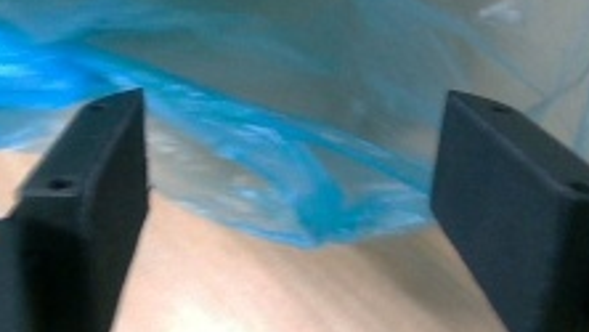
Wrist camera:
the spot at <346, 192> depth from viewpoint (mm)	186
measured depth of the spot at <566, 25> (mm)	210
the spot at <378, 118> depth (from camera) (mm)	207
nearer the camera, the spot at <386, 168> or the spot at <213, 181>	spot at <386, 168>
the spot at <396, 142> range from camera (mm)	207
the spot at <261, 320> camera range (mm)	204
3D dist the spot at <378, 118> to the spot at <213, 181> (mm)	67
